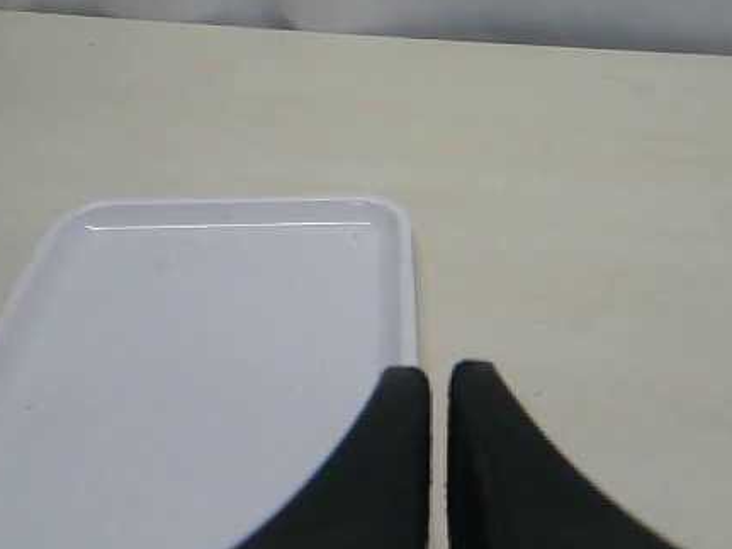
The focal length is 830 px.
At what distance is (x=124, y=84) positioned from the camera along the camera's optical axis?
654mm

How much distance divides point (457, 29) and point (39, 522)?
1.745 ft

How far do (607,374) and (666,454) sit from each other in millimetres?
48

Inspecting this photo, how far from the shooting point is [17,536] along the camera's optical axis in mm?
333

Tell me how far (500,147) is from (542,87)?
0.333ft

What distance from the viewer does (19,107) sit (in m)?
0.623

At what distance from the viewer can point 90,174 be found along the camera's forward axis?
1.786 feet

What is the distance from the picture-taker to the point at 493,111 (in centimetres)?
59.8

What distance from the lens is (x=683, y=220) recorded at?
0.480m

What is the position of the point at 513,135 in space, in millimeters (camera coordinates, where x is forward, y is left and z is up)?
(570, -102, 96)

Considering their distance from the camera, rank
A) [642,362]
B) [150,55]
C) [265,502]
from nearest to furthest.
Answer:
[265,502], [642,362], [150,55]

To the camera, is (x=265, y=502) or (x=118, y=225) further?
(x=118, y=225)

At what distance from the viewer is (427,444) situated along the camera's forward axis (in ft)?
0.317

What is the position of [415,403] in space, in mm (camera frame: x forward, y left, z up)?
(102, -6, -16)

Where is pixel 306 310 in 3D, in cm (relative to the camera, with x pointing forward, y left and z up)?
(43.0, 3.0, -1.8)

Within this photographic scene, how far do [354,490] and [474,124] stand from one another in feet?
1.712

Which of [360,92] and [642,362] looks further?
[360,92]

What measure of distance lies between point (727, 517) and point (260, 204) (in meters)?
0.295

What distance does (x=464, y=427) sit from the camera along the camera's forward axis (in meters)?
0.096

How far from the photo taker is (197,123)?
1.962ft

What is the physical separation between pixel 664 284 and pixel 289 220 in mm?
213

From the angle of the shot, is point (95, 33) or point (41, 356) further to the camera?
point (95, 33)

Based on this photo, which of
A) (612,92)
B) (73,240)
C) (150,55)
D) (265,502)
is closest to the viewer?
(265,502)
